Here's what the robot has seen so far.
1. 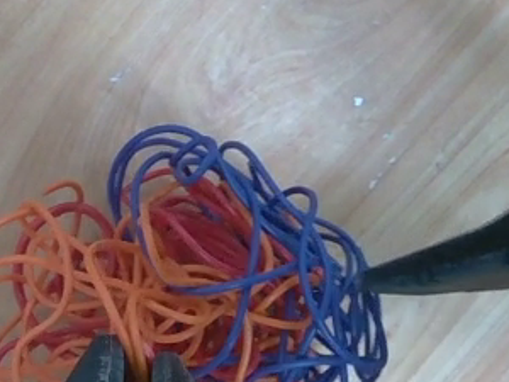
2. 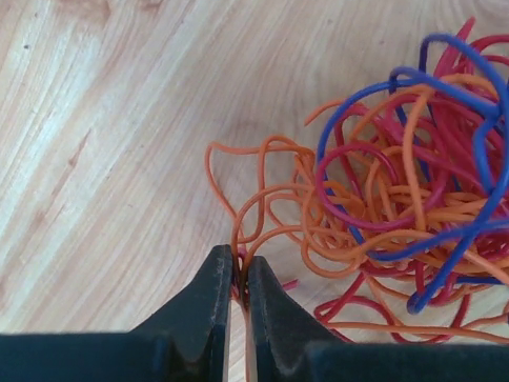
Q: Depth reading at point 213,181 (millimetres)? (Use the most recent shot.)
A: 181 millimeters
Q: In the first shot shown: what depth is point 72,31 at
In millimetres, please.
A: 214 millimeters
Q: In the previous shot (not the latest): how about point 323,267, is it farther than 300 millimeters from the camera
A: no
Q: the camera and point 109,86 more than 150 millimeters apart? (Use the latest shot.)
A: yes
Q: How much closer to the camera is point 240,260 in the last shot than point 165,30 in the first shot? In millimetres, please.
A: 80 millimeters
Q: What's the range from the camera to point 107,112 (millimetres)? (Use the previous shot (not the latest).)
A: 217 millimeters
